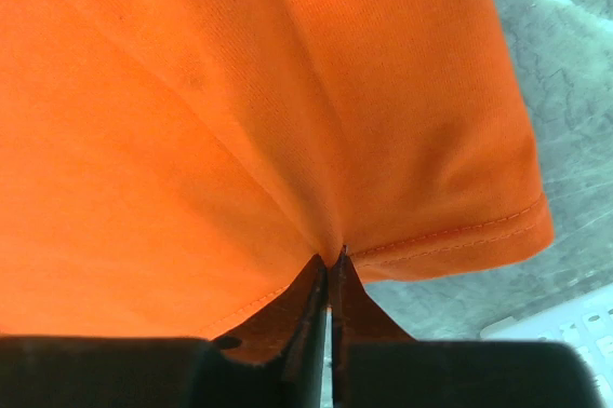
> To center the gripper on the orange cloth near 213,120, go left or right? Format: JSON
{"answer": "left"}
